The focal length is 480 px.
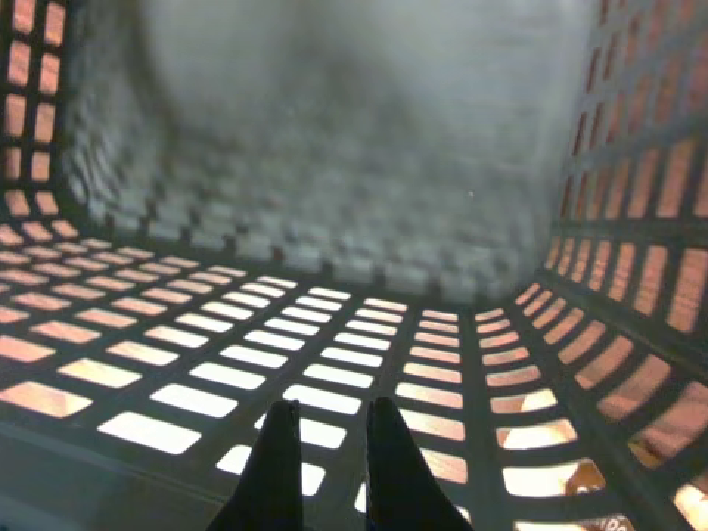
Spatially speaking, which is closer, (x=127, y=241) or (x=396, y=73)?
(x=396, y=73)

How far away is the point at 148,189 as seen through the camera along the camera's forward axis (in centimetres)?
35.6

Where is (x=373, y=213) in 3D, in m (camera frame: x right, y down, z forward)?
(0.013, -0.035, 0.322)

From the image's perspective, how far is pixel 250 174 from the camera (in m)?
0.339

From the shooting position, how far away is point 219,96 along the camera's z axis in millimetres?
340

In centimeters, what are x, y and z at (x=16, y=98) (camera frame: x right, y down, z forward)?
(-23.4, -11.6, 32.2)

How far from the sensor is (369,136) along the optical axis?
319 mm

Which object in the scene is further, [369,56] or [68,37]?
[68,37]

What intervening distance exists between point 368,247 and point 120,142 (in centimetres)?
20.7

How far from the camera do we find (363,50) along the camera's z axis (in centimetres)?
31.5

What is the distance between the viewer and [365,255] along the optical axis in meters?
0.326

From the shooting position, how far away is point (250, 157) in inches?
13.30

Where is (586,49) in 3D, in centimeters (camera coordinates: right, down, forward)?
(14.1, -13.1, 29.1)

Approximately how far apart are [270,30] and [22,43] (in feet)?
0.563

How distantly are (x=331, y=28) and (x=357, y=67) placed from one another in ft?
0.105

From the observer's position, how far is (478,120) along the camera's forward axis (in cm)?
30.5

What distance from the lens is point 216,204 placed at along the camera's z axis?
1.134ft

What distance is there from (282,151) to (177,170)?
0.083 m

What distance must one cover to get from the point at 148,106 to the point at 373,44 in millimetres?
173

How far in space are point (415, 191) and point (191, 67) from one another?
187mm
